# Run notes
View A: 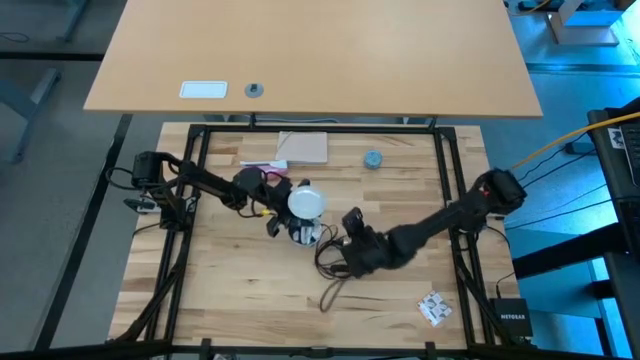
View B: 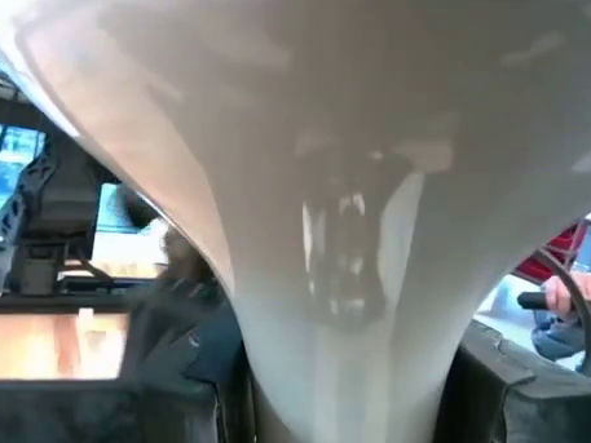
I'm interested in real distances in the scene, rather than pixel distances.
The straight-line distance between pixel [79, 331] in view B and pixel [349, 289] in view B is 50 centimetres.
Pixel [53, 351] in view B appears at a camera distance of 42 centimetres.
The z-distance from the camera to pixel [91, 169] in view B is 47 centimetres.
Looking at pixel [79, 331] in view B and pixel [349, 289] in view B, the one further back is pixel [79, 331] in view B.
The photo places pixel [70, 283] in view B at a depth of 52 centimetres.
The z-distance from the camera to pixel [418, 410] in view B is 7 centimetres.
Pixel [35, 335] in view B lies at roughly 44 centimetres from the camera.
